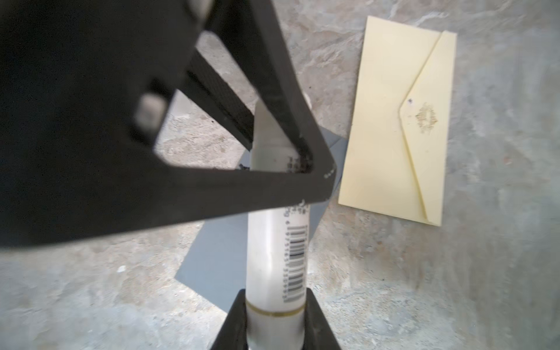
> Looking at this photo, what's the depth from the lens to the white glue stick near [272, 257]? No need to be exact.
approx. 3 inches
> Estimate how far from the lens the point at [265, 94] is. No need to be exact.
approx. 2 inches
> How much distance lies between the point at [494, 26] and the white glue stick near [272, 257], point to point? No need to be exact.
approx. 15 inches
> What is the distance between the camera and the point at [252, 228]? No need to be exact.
approx. 3 inches
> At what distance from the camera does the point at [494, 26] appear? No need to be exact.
approx. 10 inches
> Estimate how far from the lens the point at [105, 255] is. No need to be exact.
approx. 9 inches
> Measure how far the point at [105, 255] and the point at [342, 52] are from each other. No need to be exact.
approx. 14 inches
